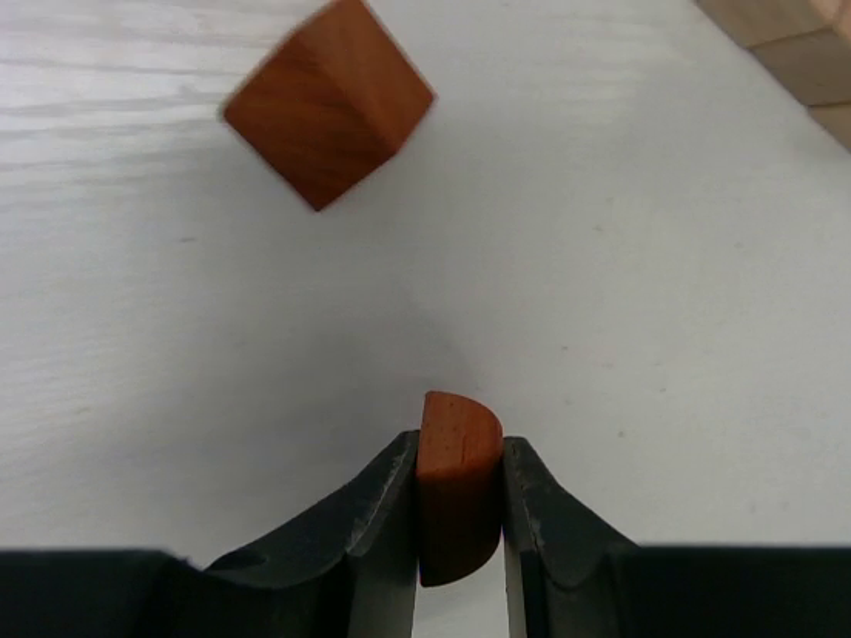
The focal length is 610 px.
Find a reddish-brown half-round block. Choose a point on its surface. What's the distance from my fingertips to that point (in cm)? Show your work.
Where the fingertips would meet: pixel (464, 448), depth ≈ 14.9 cm
Reddish-brown half-round block: pixel (460, 470), depth ≈ 12.4 cm
Forward = object depth − fingertip depth = 12.4 − 14.9 = -2.5 cm
Right of the fingertips ≈ 0.0 cm
Down from the fingertips ≈ 0.2 cm
Distance = √(forward² + right² + down²) = √((-2.5)² + 0.0² + 0.2²) = 2.5 cm
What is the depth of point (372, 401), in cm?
16.0
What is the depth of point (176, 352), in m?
0.14
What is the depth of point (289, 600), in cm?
5.0
